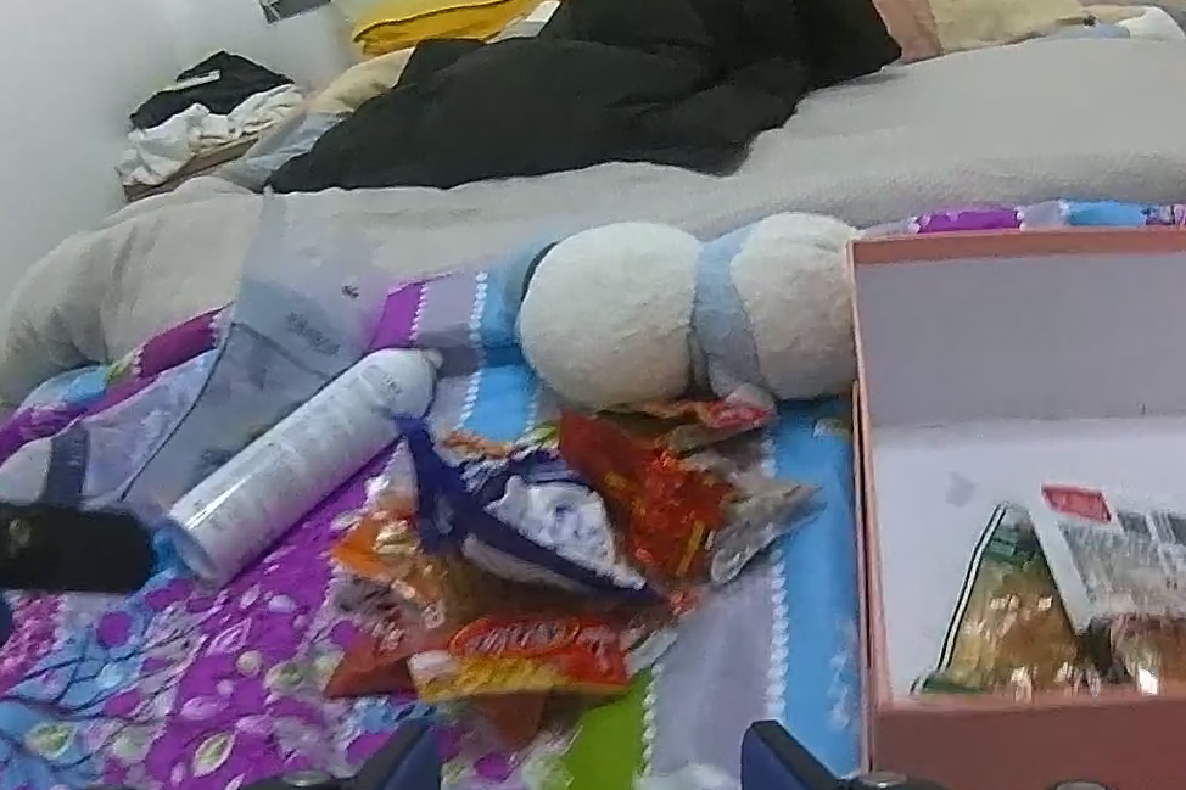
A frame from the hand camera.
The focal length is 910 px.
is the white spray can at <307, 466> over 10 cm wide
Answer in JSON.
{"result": false}
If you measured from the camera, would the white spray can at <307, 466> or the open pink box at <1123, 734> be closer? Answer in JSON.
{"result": "open pink box"}
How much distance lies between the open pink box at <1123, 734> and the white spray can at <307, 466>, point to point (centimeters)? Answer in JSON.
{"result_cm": 47.5}
